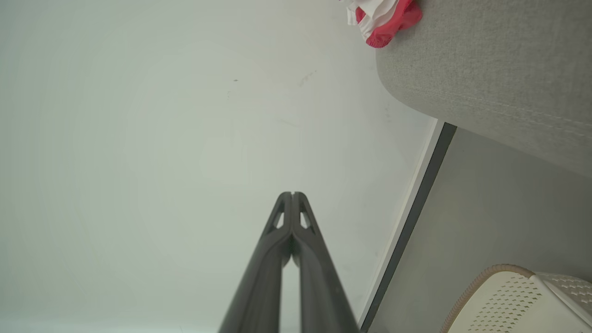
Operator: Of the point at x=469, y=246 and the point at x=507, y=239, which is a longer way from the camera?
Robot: the point at x=469, y=246
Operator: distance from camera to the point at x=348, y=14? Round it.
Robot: ~12 in
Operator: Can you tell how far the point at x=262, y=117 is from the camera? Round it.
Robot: ~23 in
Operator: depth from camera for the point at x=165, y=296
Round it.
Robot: ~33 in
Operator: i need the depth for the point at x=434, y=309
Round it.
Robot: ~26 in
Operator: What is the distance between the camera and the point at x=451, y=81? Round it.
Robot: ~9 in
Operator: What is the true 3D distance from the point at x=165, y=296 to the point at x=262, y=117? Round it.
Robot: ~29 in
